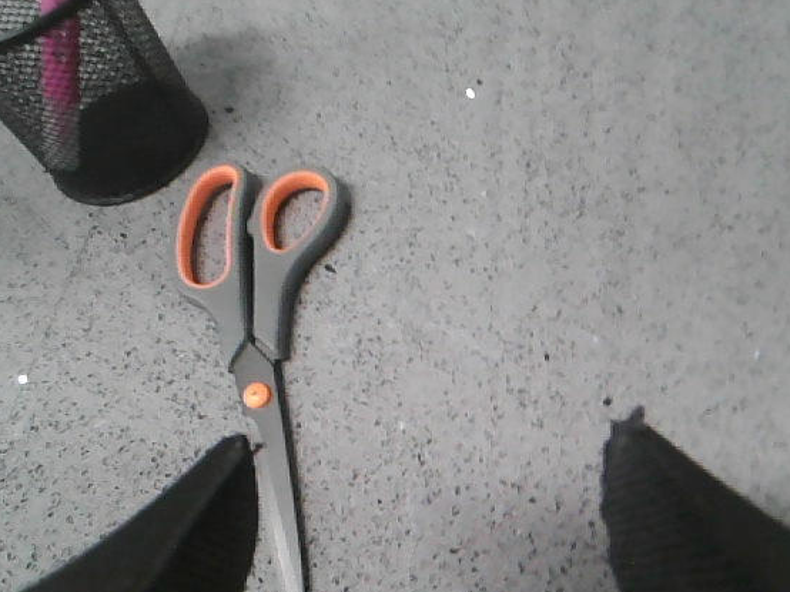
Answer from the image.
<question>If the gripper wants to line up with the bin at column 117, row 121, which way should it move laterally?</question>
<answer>left</answer>
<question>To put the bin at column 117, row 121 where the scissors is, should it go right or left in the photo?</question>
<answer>right</answer>
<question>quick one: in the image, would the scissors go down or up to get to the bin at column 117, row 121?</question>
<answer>up</answer>
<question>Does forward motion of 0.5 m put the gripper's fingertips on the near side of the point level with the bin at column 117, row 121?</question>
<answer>no</answer>
